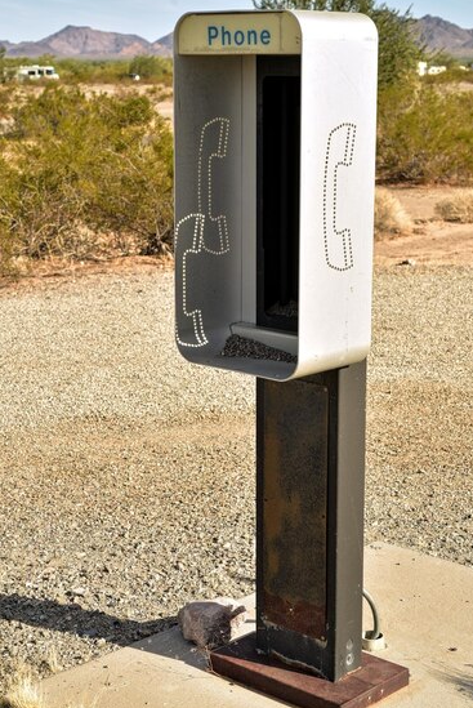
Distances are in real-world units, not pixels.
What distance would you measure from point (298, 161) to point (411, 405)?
16.5ft

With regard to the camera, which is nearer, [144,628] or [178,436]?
[144,628]

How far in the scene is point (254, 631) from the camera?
17.9ft

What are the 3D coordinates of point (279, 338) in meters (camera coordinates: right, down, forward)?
(0.16, -0.06, 5.07)

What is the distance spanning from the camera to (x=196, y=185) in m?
5.16

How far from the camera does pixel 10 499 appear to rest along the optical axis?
778 cm

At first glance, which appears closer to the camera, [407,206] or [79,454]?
[79,454]

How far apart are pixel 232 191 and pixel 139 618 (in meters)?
1.97

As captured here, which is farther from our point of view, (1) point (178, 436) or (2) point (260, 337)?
(1) point (178, 436)

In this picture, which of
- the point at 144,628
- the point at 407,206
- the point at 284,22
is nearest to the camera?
the point at 284,22

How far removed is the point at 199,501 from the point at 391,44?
27679mm

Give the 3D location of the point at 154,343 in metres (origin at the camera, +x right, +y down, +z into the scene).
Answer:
(-0.74, -0.09, 12.15)

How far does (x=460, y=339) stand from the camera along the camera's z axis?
40.1 feet

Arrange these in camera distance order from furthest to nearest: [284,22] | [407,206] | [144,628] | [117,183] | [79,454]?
[407,206]
[117,183]
[79,454]
[144,628]
[284,22]

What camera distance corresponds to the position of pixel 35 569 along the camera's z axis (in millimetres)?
6617

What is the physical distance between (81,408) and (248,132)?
498cm

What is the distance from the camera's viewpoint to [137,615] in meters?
5.99

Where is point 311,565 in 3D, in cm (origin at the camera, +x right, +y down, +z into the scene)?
(27, 77, 493)

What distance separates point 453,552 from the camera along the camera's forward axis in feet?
22.4

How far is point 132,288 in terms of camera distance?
14.8 m

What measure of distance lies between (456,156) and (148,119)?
782cm

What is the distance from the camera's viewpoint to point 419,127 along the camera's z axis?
2593 cm

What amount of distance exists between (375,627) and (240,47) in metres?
2.34
